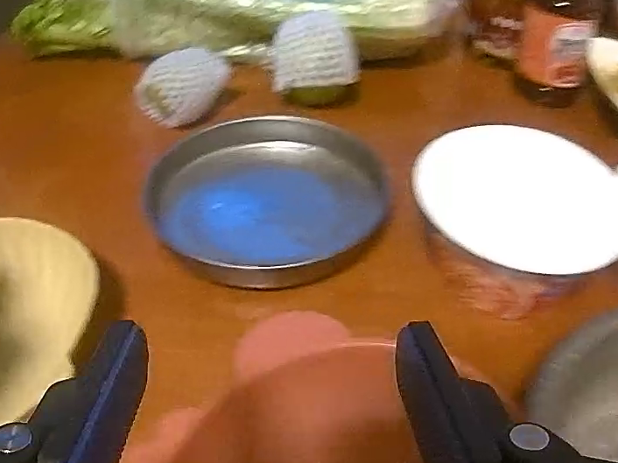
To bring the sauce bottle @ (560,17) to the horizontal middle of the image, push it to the left.
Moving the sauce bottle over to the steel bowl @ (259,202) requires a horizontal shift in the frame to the left.
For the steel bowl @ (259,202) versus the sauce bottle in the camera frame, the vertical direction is down.
